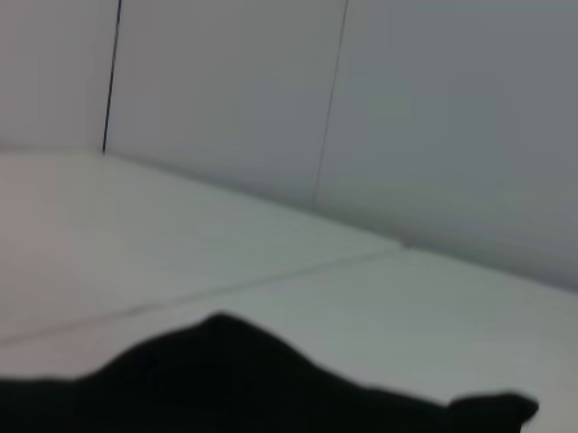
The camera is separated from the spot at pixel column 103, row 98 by 122.5 centimeters.
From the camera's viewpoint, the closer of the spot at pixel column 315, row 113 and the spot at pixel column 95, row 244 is the spot at pixel column 95, row 244.
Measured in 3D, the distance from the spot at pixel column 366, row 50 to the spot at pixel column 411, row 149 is 13.8 centimeters.
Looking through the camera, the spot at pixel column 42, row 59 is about 114.7 centimeters away.
